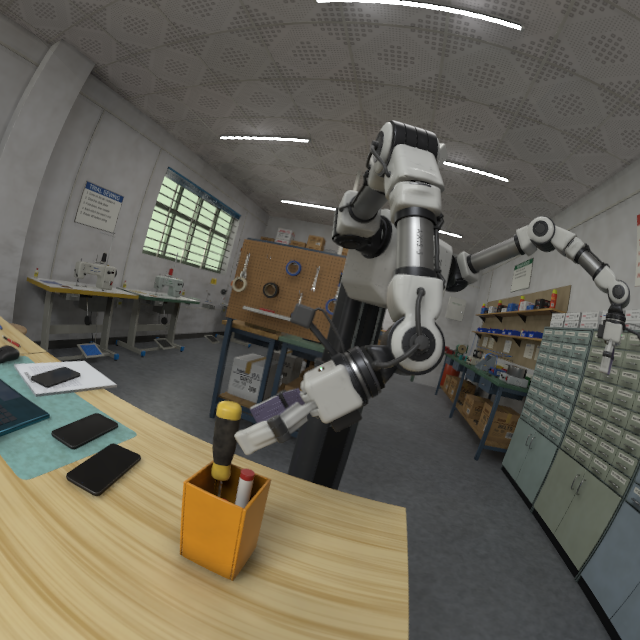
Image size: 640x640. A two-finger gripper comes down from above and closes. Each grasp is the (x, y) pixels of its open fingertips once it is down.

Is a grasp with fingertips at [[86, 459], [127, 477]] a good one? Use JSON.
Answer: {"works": true}

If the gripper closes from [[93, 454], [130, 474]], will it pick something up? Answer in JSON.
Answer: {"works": true}

